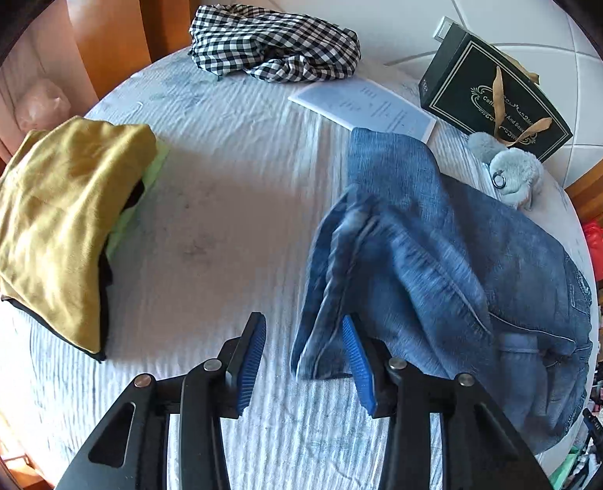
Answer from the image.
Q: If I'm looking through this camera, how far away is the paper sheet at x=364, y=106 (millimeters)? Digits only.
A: 298
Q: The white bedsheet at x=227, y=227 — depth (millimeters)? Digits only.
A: 206
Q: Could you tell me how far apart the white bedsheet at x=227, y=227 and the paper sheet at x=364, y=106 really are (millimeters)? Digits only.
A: 259
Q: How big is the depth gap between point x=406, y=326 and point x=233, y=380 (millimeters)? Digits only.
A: 99
